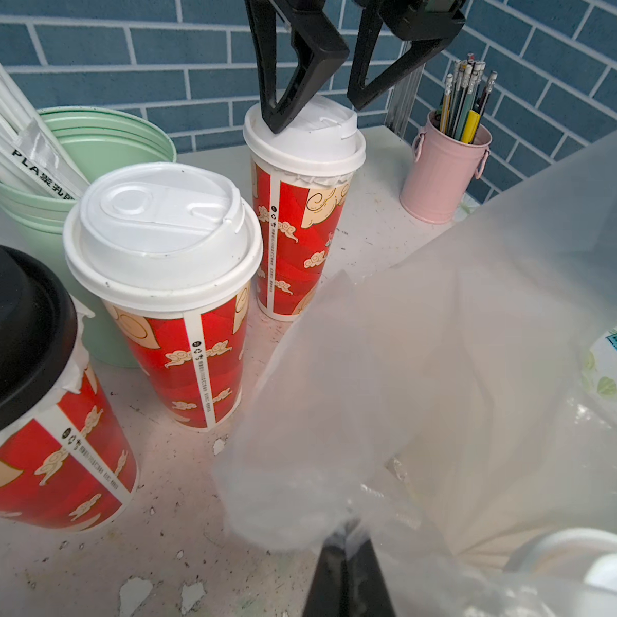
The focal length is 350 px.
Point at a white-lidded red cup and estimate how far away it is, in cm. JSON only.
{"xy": [163, 232], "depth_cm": 15.3}
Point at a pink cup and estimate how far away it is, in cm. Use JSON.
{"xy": [448, 159], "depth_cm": 46.7}
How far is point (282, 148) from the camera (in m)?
0.227
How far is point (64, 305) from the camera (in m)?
0.138
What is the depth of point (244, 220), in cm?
17.7
